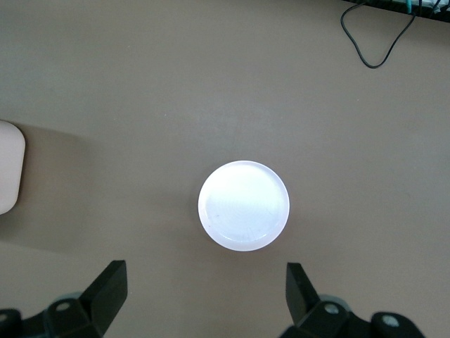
The fingertips would come level with the pink plate at (x=244, y=204) after a forward move of 395 mm.
The left-right offset of the pink plate at (x=244, y=204) with respect to the end effector is 51 mm right.
